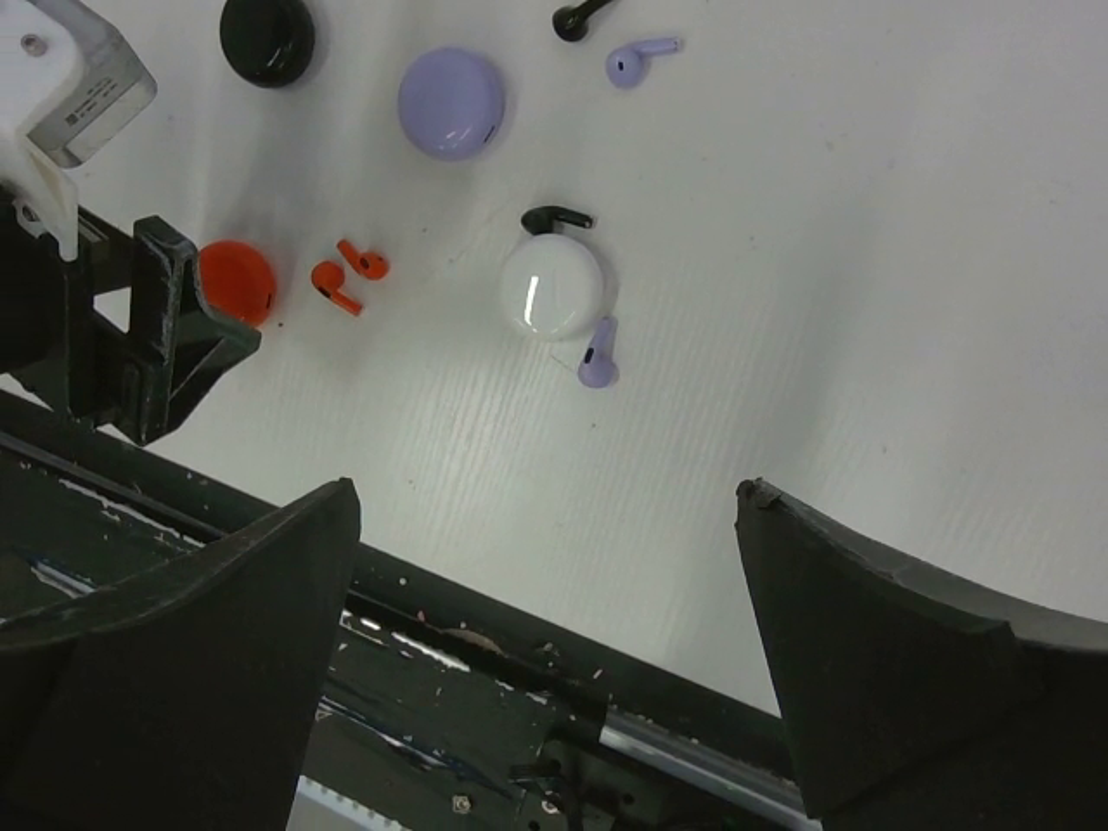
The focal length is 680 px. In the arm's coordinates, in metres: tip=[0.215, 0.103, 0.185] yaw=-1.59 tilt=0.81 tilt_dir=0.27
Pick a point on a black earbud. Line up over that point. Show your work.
Black earbud: at (541, 220)
Spot straight below the gripper: (654, 409)
Offset right in the image ≈ -0.053 m
Offset up in the image ≈ 0.087 m
Image right, in the arm's axes = (cos(yaw), sin(yaw)) = (cos(-1.59), sin(-1.59)) = (-0.019, -1.000)
Image up, in the arm's axes = (-sin(yaw), cos(yaw)) = (1.000, -0.019)
Move = offset right · image right + offset up · image up = -0.053 · (-0.019, -1.000) + 0.087 · (1.000, -0.019) = (0.088, 0.051) m
New position = tip + move = (0.215, 0.103) + (0.088, 0.051) = (0.303, 0.154) m
Length of the move = √(0.088² + 0.051²) = 0.102 m
Lined up to begin with (within 0.02 m)? 0.102 ≥ 0.02, so no
